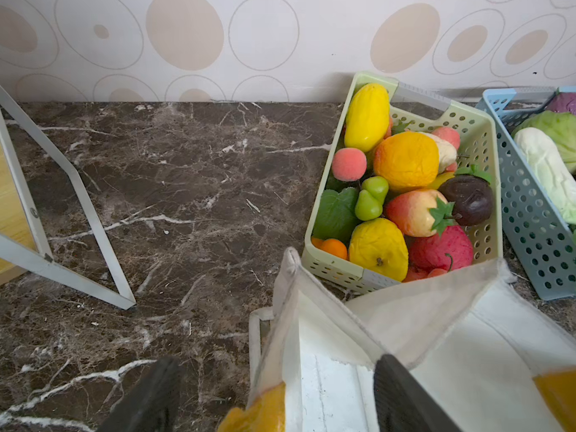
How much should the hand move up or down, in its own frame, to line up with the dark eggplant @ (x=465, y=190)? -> 3.7 cm down
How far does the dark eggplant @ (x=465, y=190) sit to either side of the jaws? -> 22.7 cm right
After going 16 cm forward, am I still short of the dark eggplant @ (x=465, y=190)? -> Yes
